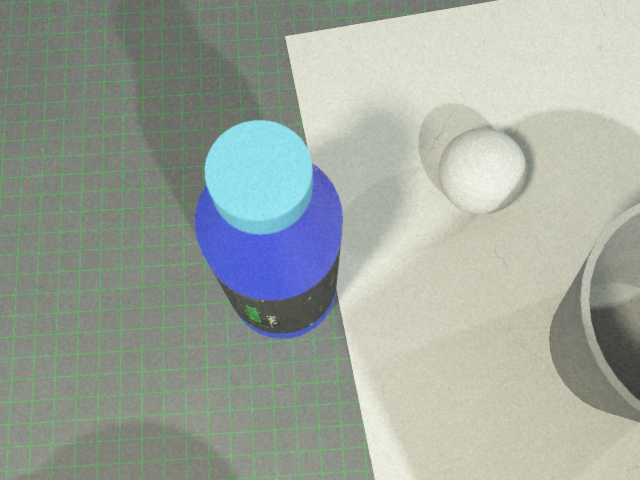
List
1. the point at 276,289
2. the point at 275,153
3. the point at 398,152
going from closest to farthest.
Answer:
the point at 275,153, the point at 276,289, the point at 398,152

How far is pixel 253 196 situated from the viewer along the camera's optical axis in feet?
0.68

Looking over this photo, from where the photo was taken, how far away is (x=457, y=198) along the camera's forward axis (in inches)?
13.26

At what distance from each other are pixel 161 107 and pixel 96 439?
163mm

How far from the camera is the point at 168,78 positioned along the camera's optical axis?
0.38m

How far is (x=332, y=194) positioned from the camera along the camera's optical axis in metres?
0.25

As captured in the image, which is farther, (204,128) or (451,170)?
(204,128)

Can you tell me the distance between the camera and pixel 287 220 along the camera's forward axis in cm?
21.2

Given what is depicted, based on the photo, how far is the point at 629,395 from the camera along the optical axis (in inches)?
10.01

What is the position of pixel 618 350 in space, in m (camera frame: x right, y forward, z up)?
(0.135, 0.338, -0.050)

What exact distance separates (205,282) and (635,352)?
199 mm

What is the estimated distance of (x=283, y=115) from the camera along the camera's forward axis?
0.38 m

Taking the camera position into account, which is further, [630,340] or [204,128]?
[204,128]

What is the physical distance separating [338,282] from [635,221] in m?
0.13

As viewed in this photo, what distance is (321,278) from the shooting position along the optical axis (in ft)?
0.85

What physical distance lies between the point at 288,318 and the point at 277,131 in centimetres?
10.4

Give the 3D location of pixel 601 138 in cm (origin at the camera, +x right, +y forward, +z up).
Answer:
(14.0, 37.1, 5.0)
